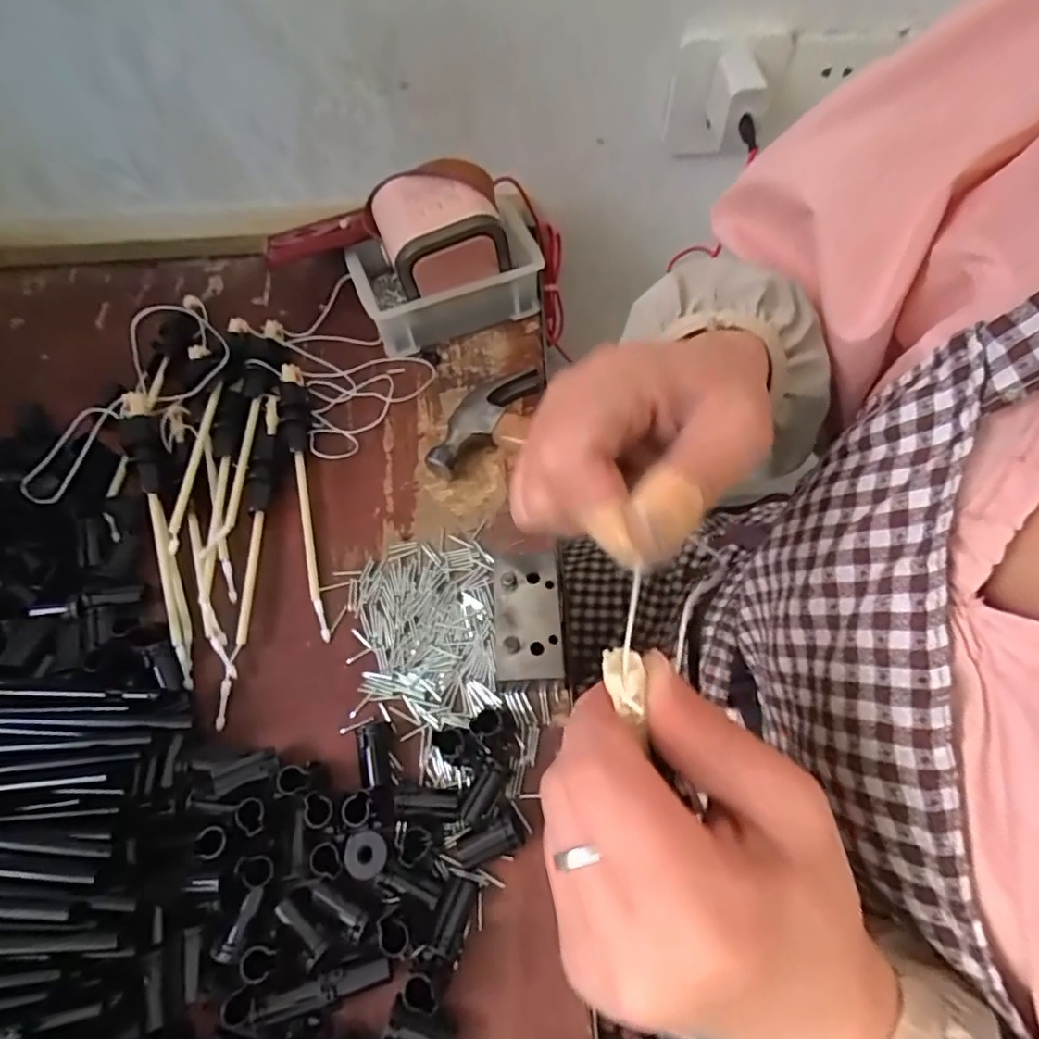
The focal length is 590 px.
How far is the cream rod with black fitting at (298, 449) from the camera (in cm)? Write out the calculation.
Opposite edges: (289, 363), (321, 636)
Physical size ≈ 20.2 cm
Apparent size = √((321 − 289)² + (636 − 363)²) = 275 px
Distance = focal length × physical size ÷ apparent size = 590 × 20.2 ÷ 275 = 43.3 cm
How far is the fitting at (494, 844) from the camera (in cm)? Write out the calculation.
Opposite edges: (459, 863), (523, 823)
Physical size ≈ 4.2 cm
Apparent size = √((523 − 459)² + (863 − 823)²) = 75 px
Distance = focal length × physical size ÷ apparent size = 590 × 4.2 ÷ 75 = 33.0 cm
